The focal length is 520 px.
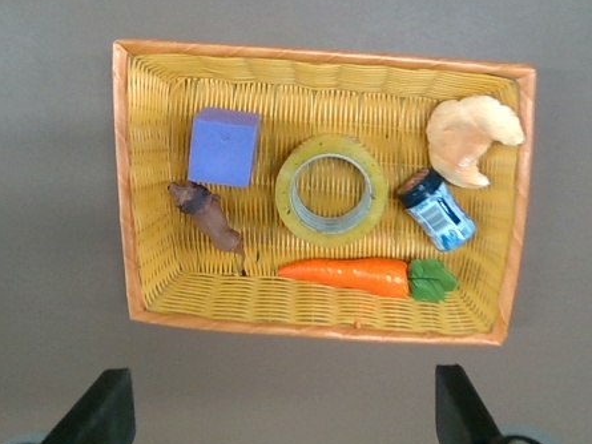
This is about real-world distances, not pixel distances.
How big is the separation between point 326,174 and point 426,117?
0.397ft

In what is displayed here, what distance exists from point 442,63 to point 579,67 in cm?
17.1

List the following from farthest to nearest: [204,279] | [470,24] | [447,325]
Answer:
[204,279]
[447,325]
[470,24]

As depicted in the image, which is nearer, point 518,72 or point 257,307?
point 518,72

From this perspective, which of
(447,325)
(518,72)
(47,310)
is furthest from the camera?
(47,310)

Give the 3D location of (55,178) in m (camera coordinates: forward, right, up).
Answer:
(0.578, -0.266, 0.049)

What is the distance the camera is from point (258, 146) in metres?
0.55

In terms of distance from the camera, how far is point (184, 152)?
0.55 meters

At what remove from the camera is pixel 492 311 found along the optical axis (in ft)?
1.75

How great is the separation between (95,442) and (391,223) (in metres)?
0.46

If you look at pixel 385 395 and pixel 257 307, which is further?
pixel 385 395

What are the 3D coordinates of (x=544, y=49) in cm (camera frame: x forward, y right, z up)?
(50.6, 25.6, 17.7)

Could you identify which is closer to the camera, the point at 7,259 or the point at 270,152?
the point at 270,152

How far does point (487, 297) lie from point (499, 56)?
0.827 feet

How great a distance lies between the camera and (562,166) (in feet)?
1.77

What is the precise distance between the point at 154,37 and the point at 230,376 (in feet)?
1.30

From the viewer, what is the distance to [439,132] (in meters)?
0.50

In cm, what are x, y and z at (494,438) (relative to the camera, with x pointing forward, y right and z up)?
(11.5, 4.4, -4.8)

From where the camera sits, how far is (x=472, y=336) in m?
0.54

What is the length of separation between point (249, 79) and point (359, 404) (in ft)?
1.33

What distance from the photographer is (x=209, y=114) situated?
0.50 metres

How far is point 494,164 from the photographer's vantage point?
0.51 m

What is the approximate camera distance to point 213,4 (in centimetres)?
51.5
